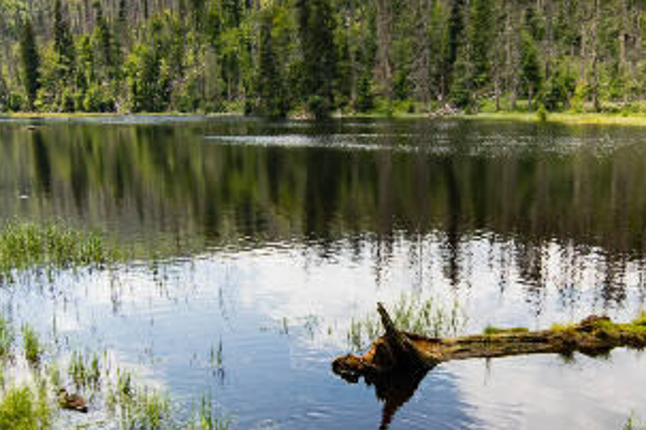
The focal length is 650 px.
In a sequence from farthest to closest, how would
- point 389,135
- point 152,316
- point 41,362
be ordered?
point 389,135, point 152,316, point 41,362

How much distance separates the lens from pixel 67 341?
15.8 meters

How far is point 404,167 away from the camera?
149ft

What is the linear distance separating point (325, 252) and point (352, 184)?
15661 millimetres

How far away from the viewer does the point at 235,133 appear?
80357 millimetres

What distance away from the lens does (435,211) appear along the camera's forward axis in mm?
30897

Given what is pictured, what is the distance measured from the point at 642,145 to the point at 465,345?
46.2 meters

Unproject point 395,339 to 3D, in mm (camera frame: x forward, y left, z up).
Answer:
(12306, -1425, -2417)

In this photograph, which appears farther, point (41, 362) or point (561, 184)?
point (561, 184)

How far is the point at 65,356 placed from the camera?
1477cm

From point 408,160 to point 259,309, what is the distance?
3265cm

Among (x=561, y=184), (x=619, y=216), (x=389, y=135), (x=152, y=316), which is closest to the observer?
(x=152, y=316)

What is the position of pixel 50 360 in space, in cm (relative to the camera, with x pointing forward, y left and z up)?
(1456, 574, -316)

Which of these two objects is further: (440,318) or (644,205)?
(644,205)

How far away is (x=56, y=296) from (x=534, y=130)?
203 feet

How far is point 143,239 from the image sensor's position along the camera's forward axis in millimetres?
27448

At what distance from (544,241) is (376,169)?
2160 centimetres

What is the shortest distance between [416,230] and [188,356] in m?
14.6

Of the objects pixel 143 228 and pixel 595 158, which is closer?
pixel 143 228

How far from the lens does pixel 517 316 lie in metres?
16.5

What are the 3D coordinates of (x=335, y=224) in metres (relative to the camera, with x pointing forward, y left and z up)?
(29.14, -0.68, -0.47)

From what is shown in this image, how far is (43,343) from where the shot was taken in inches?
616

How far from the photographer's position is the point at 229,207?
34.2 meters
